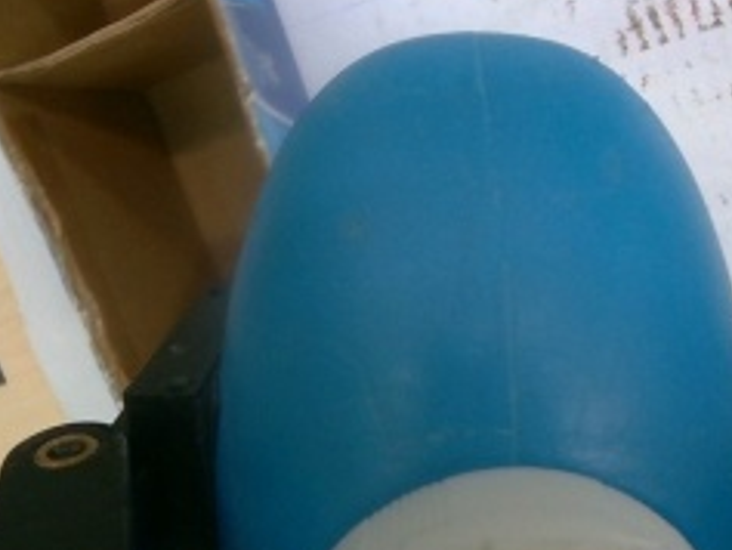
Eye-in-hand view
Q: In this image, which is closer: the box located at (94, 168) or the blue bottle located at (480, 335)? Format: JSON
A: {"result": "blue bottle"}
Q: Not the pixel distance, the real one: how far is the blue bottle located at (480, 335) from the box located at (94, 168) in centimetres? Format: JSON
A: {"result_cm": 29.5}
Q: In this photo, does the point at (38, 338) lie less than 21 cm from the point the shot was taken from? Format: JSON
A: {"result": false}
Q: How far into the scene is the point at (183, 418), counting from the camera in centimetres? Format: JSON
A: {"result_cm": 7.5}
